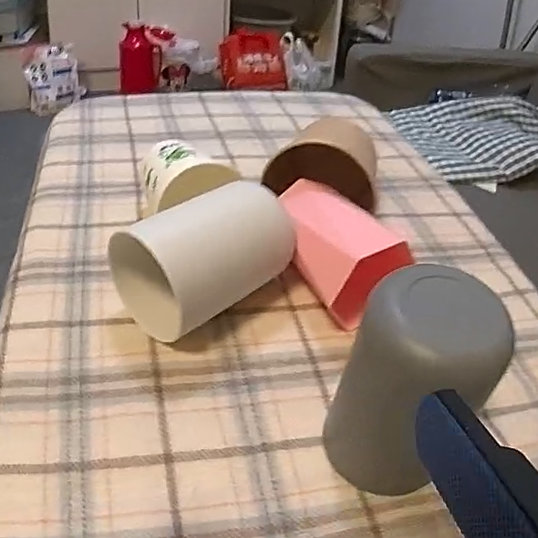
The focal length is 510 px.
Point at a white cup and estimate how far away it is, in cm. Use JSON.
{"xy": [192, 260], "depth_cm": 27.6}
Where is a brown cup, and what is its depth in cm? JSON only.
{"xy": [335, 155], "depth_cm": 35.4}
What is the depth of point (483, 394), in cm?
17.8
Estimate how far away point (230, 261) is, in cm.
29.2
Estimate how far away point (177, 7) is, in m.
1.830
